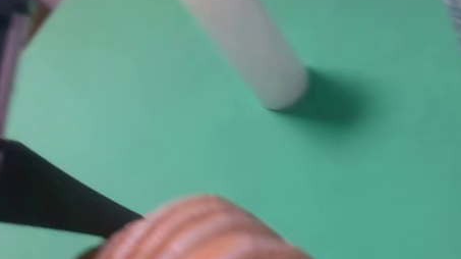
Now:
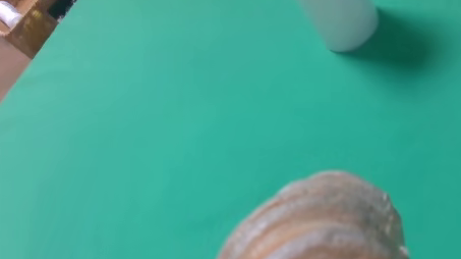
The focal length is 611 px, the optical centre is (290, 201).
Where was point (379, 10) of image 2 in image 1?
[309, 70]
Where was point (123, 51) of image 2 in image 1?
[63, 114]
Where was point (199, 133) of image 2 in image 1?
[141, 192]
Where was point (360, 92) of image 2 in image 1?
[295, 147]
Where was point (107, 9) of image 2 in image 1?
[46, 74]
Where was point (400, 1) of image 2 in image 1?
[328, 61]
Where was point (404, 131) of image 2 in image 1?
[337, 182]
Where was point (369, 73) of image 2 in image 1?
[303, 129]
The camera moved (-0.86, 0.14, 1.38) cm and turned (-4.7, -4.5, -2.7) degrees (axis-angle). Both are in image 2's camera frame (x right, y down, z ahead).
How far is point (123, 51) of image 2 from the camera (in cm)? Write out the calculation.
In image 1: (63, 114)
Lens distortion: small
With the camera's turn undone = (63, 114) rotated by (4.7, 4.5, 2.7) degrees = (119, 56)
Disparity in y = 56 - 51 = 5 px, too small to triangulate
Depth: about 71.1 cm
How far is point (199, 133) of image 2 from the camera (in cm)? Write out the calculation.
In image 1: (141, 192)
Lens distortion: small
With the camera's turn undone = (141, 192) rotated by (4.7, 4.5, 2.7) degrees = (192, 136)
Disparity in x = 192 - 199 = -7 px, too small to triangulate
Depth: about 56.2 cm
